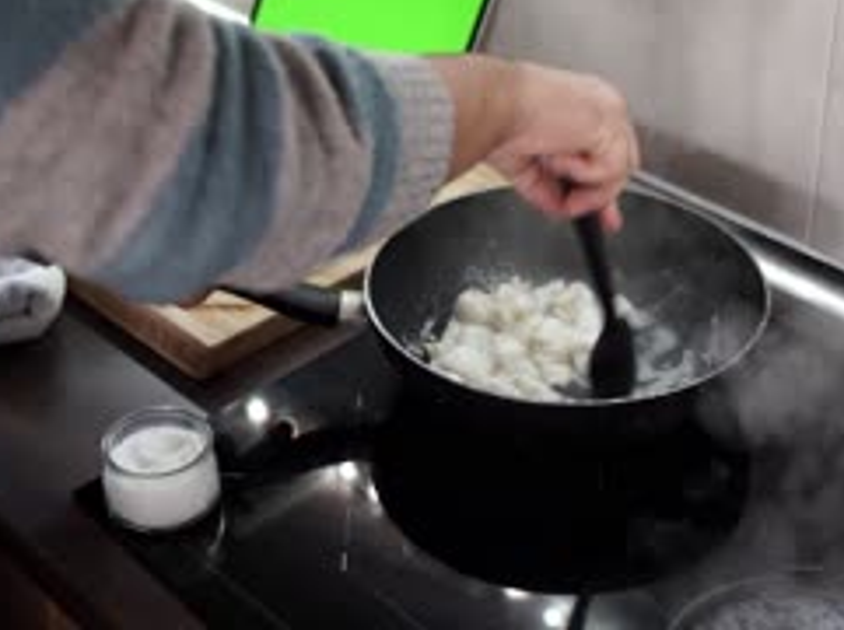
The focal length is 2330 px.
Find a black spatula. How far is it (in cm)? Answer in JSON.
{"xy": [614, 327], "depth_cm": 155.7}
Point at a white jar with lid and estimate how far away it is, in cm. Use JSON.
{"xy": [159, 470], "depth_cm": 145.2}
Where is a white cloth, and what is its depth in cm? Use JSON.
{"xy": [8, 295], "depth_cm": 161.8}
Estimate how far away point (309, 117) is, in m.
1.166
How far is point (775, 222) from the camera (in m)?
1.675
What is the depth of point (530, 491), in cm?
149.1
